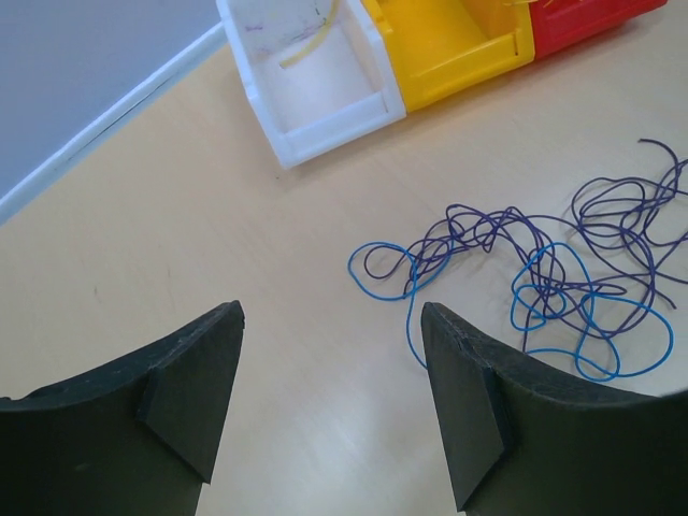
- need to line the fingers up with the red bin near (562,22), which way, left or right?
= right
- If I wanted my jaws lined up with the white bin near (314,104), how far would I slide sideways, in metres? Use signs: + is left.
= 0.026
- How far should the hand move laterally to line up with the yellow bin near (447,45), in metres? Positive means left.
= -0.107
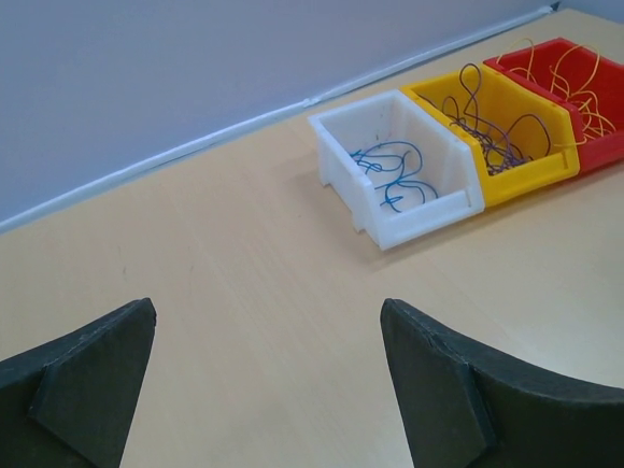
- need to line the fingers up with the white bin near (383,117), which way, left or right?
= right
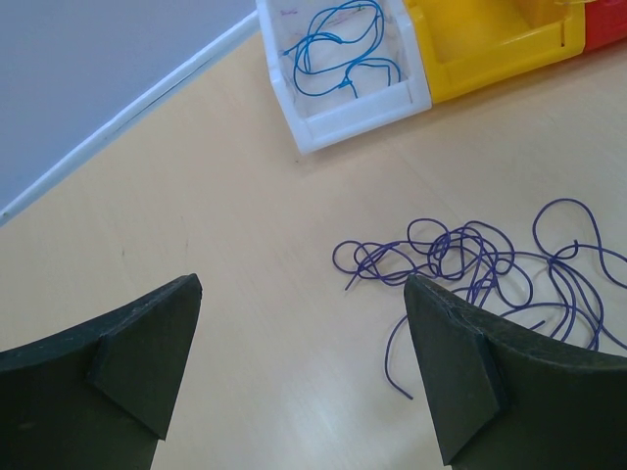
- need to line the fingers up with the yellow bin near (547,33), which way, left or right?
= right
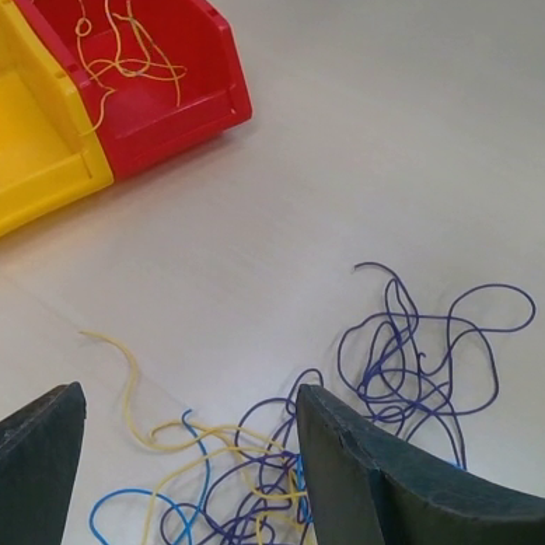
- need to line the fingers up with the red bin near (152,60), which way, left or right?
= left
